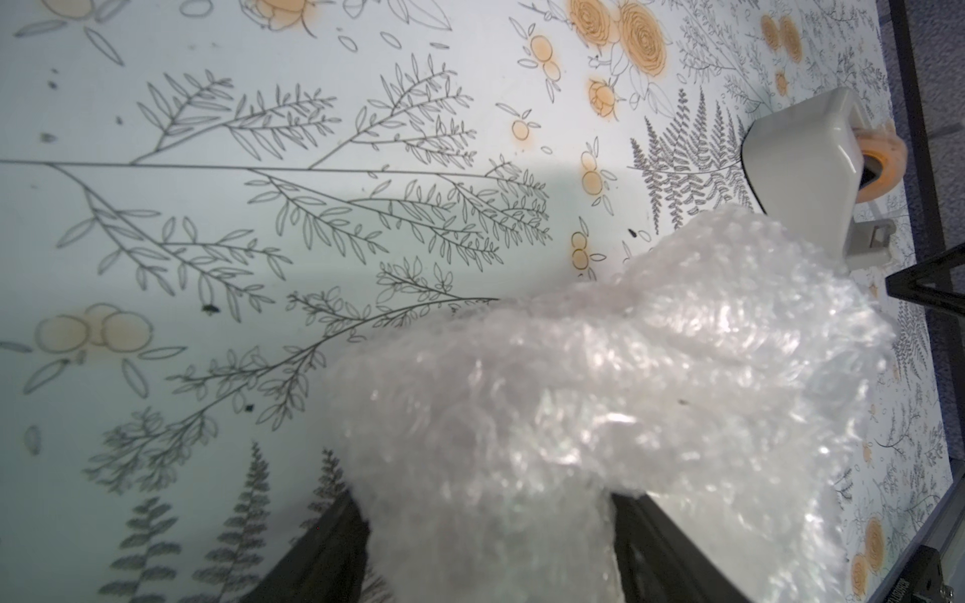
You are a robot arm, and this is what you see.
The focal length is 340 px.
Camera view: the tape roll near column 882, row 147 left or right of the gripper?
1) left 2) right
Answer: 2)
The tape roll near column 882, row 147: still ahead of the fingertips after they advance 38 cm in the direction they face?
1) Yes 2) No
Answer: 2)
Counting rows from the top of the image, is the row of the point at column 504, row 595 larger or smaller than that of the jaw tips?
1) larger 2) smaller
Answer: 1)
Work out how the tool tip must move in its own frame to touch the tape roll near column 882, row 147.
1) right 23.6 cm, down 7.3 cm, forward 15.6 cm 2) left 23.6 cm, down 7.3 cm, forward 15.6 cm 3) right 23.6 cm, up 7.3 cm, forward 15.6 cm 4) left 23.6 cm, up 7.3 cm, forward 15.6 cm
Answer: 3)
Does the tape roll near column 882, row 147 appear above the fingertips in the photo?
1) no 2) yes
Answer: 2)
